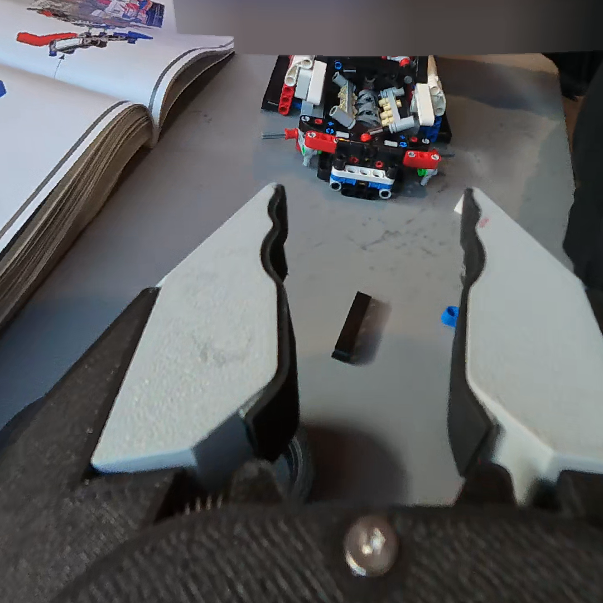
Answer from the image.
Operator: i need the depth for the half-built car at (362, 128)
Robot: 27.4 cm.
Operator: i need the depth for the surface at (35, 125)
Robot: 22.0 cm.
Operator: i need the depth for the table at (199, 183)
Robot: 26.8 cm.
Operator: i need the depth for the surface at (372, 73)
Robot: 27.8 cm.
